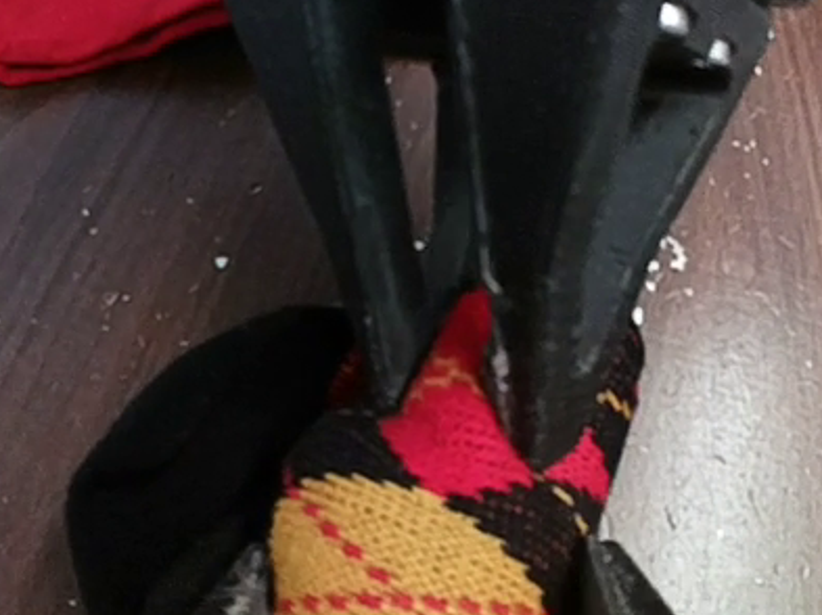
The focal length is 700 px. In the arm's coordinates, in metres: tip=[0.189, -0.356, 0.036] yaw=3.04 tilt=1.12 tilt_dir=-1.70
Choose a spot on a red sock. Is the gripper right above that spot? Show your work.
Red sock: at (70, 1)
Spot straight below the gripper: (433, 573)
Offset right in the picture ≈ -0.118 m
Offset up in the picture ≈ 0.164 m
Picture right, in the arm's axes = (cos(yaw), sin(yaw)) = (cos(3.04), sin(3.04)) = (-0.995, 0.101)
Picture up, in the arm's axes = (-sin(yaw), cos(yaw)) = (-0.101, -0.995)
Move = offset right × picture right + offset up × picture up = -0.118 × (-0.995, 0.101) + 0.164 × (-0.101, -0.995) = (0.101, -0.175) m
New position = tip + move = (0.189, -0.356) + (0.101, -0.175) = (0.290, -0.531) m
Distance to move = √(0.101² + (-0.175)²) = 0.202 m
Lined up (within 0.02 m)? 0.202 ≥ 0.02, so no
